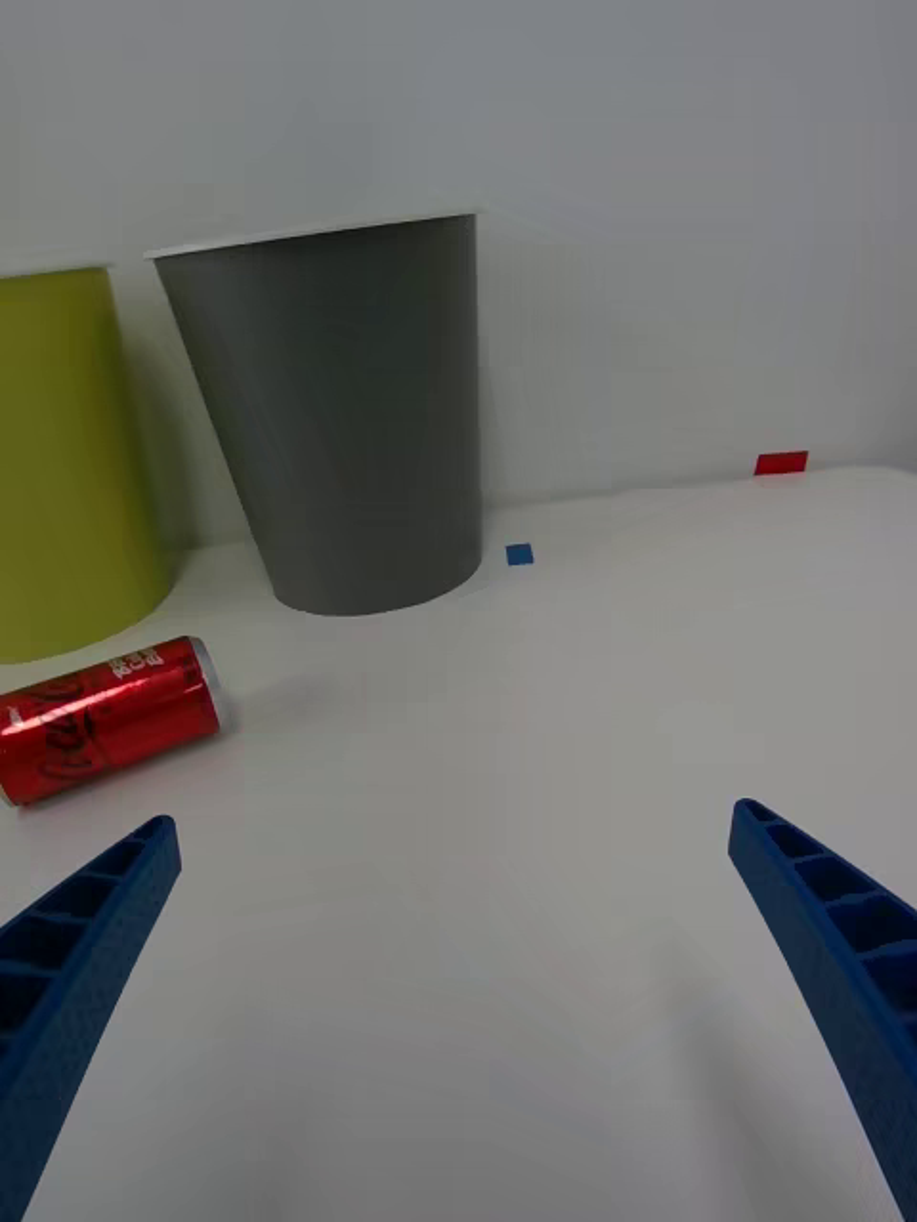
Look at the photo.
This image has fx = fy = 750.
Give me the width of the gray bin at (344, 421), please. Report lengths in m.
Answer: 0.166
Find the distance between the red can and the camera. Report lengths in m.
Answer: 0.347
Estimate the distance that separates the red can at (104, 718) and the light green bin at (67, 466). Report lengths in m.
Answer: 0.191
